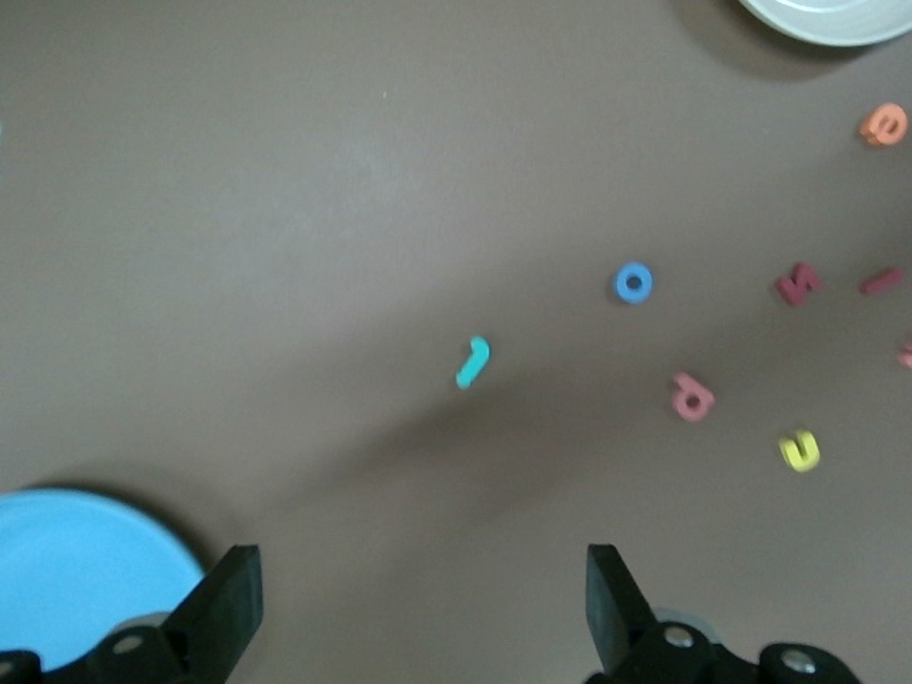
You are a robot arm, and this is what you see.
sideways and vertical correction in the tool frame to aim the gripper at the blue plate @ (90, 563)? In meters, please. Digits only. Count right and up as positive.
[-0.230, -0.094]
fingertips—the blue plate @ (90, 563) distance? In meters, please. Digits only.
0.309
